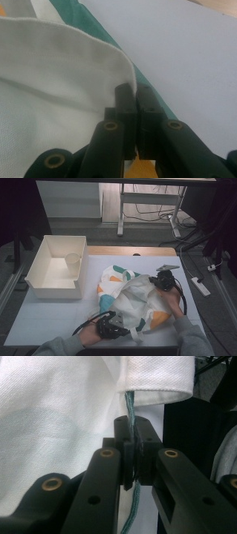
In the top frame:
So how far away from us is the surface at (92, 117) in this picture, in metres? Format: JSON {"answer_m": 0.131}
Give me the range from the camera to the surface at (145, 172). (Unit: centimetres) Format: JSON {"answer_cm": 13.3}
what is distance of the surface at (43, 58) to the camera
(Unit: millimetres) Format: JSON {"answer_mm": 124}
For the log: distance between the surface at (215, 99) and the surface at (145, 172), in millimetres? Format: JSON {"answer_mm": 100}
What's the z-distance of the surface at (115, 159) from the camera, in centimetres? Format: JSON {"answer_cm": 5.4}
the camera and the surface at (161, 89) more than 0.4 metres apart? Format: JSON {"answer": false}
